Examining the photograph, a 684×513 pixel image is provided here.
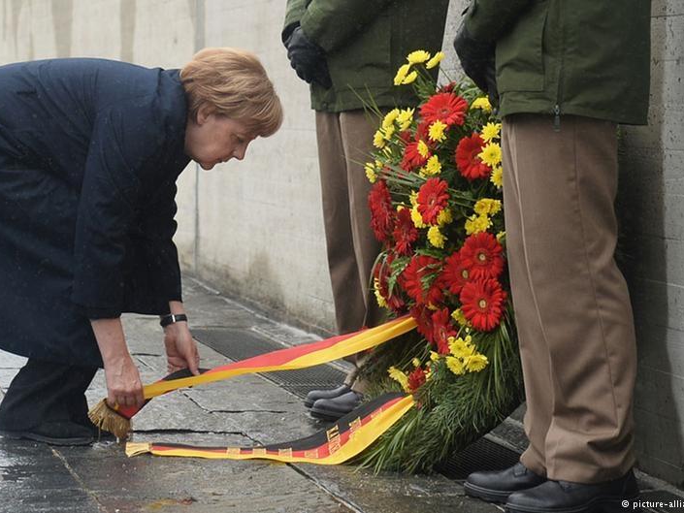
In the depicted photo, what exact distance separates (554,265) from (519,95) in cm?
46

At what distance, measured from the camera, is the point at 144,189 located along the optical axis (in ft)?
13.2

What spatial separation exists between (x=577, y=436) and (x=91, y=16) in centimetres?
835

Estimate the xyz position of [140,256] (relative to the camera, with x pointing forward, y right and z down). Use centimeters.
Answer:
(440, -66, 0)

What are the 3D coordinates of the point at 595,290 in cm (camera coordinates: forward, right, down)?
(356, 67, 9)

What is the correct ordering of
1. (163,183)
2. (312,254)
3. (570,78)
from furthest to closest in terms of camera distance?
(312,254)
(163,183)
(570,78)

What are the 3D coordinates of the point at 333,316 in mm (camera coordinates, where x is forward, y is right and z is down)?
(6571, -43, 294)

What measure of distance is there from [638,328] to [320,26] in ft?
5.12

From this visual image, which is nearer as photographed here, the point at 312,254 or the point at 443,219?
the point at 443,219

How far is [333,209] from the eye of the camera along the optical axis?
5.13 m

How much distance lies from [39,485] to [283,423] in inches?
48.5

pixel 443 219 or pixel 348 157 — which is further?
pixel 348 157

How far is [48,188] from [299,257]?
9.86 feet

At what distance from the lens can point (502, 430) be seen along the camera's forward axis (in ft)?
15.8

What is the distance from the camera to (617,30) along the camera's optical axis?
3.51 meters

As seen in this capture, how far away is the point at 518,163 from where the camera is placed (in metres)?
3.63

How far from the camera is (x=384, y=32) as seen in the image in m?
4.81

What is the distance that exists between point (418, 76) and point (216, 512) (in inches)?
67.1

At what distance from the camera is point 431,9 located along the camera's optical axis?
4.85 metres

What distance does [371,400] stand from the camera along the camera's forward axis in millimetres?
4363

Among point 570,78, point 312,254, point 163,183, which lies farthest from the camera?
point 312,254

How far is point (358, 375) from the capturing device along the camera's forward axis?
4.69 metres

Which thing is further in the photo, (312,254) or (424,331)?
(312,254)
